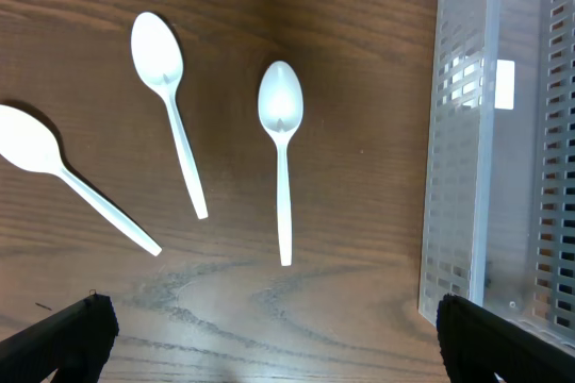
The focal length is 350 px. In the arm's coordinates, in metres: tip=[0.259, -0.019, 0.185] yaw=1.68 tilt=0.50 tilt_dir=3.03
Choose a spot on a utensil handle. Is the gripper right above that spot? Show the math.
Utensil handle: at (126, 225)
Spot straight below the gripper: (243, 240)
Gap right in the picture ≈ -0.096 m
Gap up in the picture ≈ 0.014 m
Picture right, in the arm's axes = (cos(yaw), sin(yaw)) = (cos(1.68), sin(1.68)) = (-0.109, 0.994)
Picture up, in the arm's axes = (-sin(yaw), cos(yaw)) = (-0.994, -0.109)
Move = gap right * picture right + gap up * picture up = -0.096 * (-0.109, 0.994) + 0.014 * (-0.994, -0.109) = (-0.003, -0.097) m
Target = tip + move = (0.259, -0.019) + (-0.003, -0.097) = (0.256, -0.116) m
Distance to move = sqrt((-0.003)^2 + (-0.097)^2) = 0.097 m
Lined up (within 0.02 m)? 0.097 >= 0.02, so no
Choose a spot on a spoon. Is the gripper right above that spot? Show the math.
Spoon: at (21, 138)
Spot straight below the gripper: (243, 240)
Gap right in the picture ≈ -0.174 m
Gap up in the picture ≈ 0.080 m
Picture right, in the arm's axes = (cos(yaw), sin(yaw)) = (cos(1.68), sin(1.68)) = (-0.109, 0.994)
Picture up, in the arm's axes = (-sin(yaw), cos(yaw)) = (-0.994, -0.109)
Move = gap right * picture right + gap up * picture up = -0.174 * (-0.109, 0.994) + 0.080 * (-0.994, -0.109) = (-0.061, -0.182) m
Target = tip + move = (0.259, -0.019) + (-0.061, -0.182) = (0.198, -0.201) m
Distance to move = sqrt((-0.061)^2 + (-0.182)^2) = 0.192 m
Lined up (within 0.02 m)? 0.192 >= 0.02, so no
